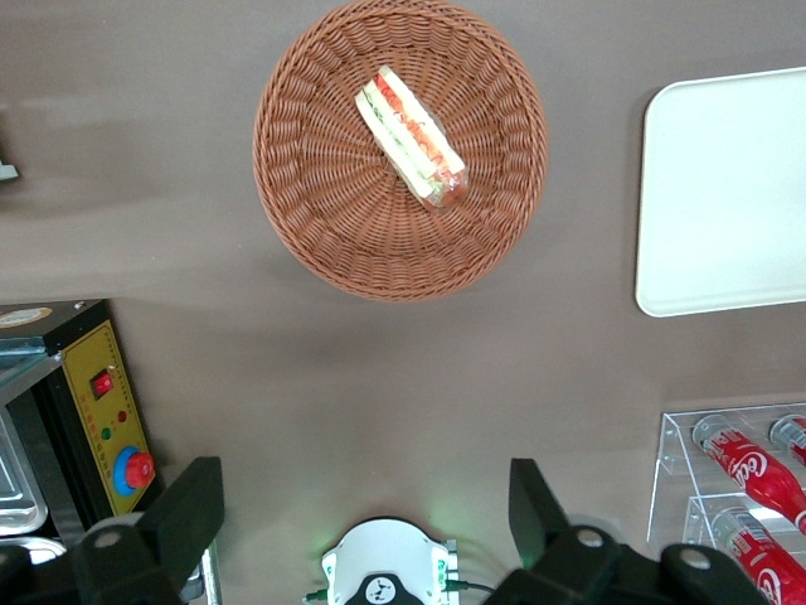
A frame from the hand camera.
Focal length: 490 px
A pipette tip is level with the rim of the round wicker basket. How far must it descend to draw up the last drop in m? 0.045
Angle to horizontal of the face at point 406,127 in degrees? 41
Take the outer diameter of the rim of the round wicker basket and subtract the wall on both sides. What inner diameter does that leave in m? 0.273
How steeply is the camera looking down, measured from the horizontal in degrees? 70
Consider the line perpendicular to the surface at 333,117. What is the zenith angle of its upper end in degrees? 7
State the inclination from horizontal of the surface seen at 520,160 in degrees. 66
